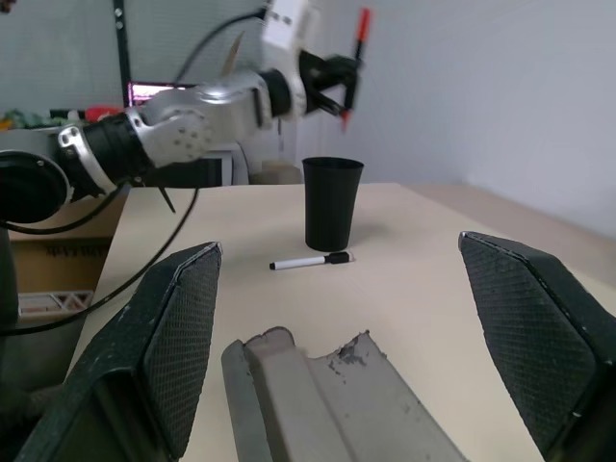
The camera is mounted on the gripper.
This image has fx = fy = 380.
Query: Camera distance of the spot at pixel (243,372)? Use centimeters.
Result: 25.7 cm
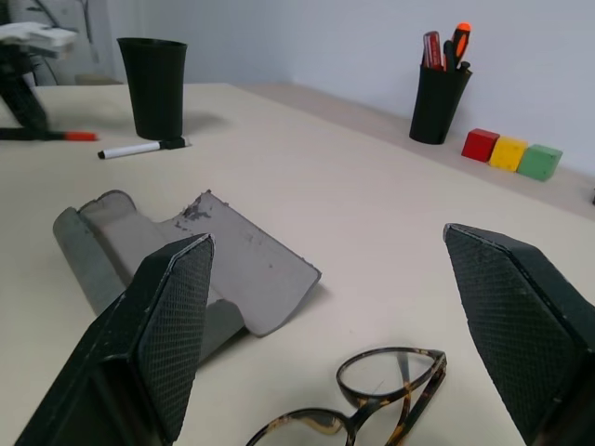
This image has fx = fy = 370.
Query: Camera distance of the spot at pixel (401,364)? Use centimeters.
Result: 20.3 cm
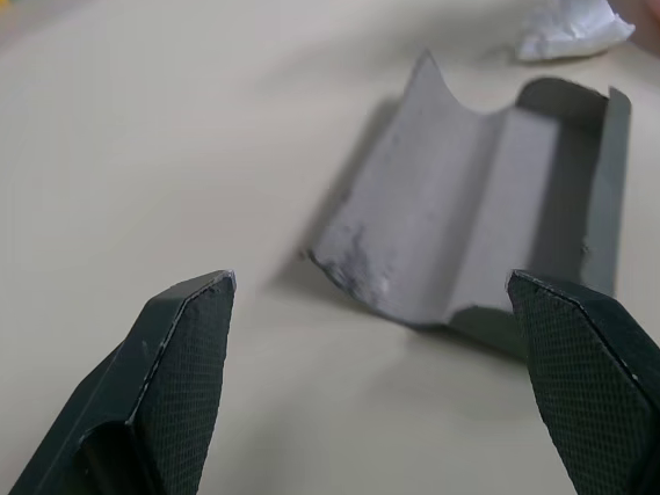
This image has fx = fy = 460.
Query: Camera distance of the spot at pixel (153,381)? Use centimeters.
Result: 6.2 cm
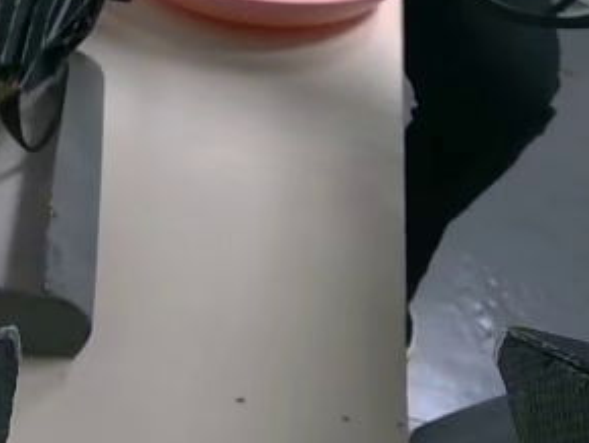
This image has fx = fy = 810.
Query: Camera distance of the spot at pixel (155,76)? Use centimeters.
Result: 40.5 cm
